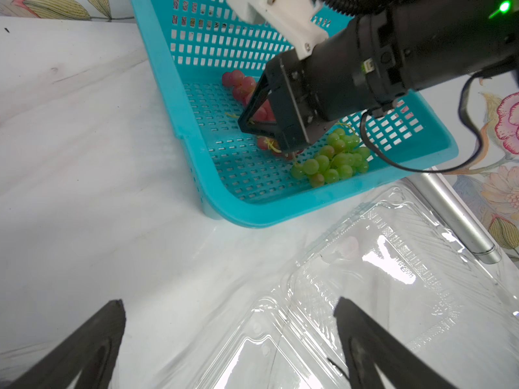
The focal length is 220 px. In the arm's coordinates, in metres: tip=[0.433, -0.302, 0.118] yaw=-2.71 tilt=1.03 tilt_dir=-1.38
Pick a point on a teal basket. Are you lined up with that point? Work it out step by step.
Teal basket: pixel (200, 43)
Spot straight below the gripper: (185, 318)
Error right in the image: about -0.019 m, ignoring height (the point only appears right of the landing spot because of the viewpoint)
Error up in the image: about 0.279 m
Image right, in the arm's axes = (cos(yaw), sin(yaw)) = (cos(-2.71), sin(-2.71)) = (-0.908, -0.418)
Image up, in the arm's axes = (-sin(yaw), cos(yaw)) = (0.418, -0.908)
Move = error right * image right + error up * image up = -0.019 * (-0.908, -0.418) + 0.279 * (0.418, -0.908) = (0.134, -0.245) m
Goal = tip + move = (0.433, -0.302) + (0.134, -0.245) = (0.567, -0.547) m
Length of the move = sqrt(0.134^2 + (-0.245)^2) = 0.279 m
Lined up (within 0.02 m)? 0.279 >= 0.02, so no
